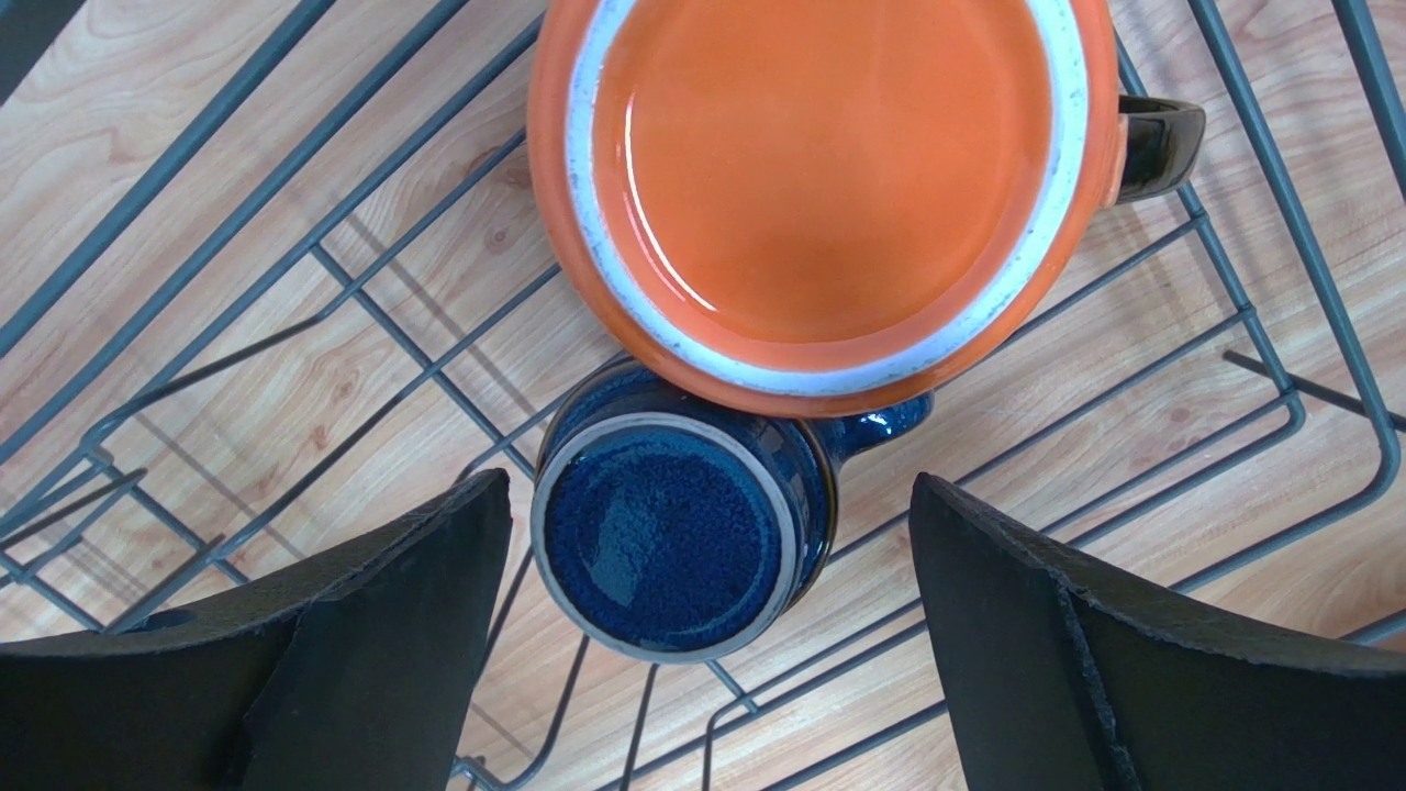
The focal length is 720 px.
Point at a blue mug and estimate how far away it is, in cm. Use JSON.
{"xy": [669, 536], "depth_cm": 13.1}
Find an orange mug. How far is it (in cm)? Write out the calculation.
Location: (825, 165)
Endpoints: (539, 209), (1096, 209)
Size in the image = 1096 − 539 = 557 px
Real size ≈ 8.0 cm
Distance from the camera = focal length × real size ÷ size in the image = 720 × 8.0 ÷ 557 = 10.3 cm
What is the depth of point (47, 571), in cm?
26.9
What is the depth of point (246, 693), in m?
0.065
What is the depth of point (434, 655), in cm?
10.8
